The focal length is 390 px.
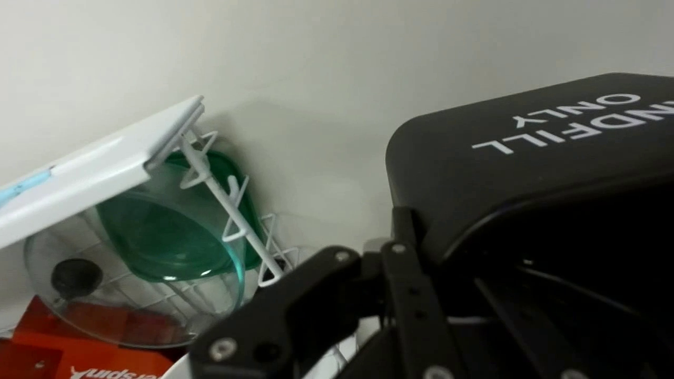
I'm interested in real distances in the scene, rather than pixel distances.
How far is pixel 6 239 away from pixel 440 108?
0.293 metres

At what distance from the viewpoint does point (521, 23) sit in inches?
11.18

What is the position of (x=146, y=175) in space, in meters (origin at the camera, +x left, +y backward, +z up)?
(0.092, -0.184, 0.007)

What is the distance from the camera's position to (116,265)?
0.367 m

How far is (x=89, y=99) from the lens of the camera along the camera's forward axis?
297 mm

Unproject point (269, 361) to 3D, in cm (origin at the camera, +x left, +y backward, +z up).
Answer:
(1.5, -8.3, -3.7)

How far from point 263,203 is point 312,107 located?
0.102 meters

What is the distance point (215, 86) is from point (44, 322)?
0.822 feet

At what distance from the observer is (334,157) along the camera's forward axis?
1.088ft

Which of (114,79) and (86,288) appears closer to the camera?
(114,79)

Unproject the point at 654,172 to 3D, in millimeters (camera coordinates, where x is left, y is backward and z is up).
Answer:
(-93, -114, 5)

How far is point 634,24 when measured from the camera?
11.37 inches

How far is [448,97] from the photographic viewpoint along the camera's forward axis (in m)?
0.310

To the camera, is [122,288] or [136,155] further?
[122,288]

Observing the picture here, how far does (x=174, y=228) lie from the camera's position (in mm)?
338

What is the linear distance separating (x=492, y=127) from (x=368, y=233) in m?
0.225

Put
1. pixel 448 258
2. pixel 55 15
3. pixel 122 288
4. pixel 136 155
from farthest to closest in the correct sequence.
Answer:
pixel 122 288, pixel 55 15, pixel 136 155, pixel 448 258

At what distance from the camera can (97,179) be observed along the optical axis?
185 millimetres

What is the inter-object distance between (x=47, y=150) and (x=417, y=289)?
1.127 feet

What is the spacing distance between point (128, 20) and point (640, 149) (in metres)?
0.303

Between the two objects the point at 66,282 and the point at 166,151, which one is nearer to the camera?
the point at 166,151

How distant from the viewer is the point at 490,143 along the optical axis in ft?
0.494

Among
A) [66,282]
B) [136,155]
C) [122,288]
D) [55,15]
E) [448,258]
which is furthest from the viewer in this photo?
[122,288]
